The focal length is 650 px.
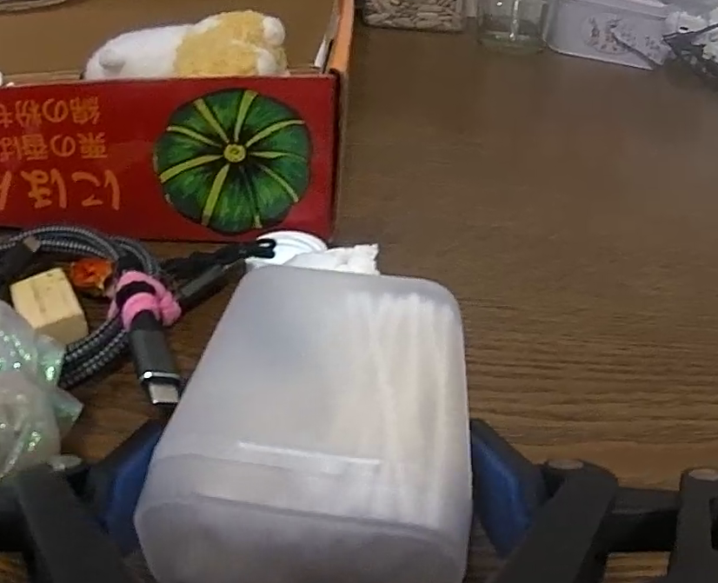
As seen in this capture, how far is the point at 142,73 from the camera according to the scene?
1.089ft

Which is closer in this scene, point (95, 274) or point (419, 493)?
point (419, 493)

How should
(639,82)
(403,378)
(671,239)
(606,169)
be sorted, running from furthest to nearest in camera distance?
(639,82) > (606,169) > (671,239) > (403,378)

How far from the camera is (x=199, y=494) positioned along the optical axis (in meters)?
0.096

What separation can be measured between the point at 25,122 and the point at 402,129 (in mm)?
210

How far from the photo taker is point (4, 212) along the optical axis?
9.70 inches

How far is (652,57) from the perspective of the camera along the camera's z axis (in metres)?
0.517

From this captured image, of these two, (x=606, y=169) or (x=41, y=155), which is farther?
(x=606, y=169)

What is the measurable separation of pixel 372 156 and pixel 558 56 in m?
0.296

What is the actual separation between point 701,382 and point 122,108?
23.1cm

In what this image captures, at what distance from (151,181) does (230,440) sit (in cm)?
16.2

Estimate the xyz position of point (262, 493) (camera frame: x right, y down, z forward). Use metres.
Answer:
(-0.015, 0.032, 0.098)

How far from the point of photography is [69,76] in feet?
1.419

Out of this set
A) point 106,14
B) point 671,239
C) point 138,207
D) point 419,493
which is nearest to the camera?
point 419,493

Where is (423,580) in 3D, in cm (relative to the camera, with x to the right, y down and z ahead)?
(1.1, 4.7, 9.8)

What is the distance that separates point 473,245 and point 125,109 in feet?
0.485

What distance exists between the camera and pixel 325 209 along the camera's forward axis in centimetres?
25.2

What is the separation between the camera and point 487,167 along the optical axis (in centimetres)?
32.5

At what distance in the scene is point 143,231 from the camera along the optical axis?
255 millimetres

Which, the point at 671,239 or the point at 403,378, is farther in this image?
the point at 671,239

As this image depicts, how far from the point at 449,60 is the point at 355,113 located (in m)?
0.148

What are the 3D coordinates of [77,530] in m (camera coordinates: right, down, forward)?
(-0.035, 0.030, 0.072)

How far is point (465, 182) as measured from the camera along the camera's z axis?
31.2 cm
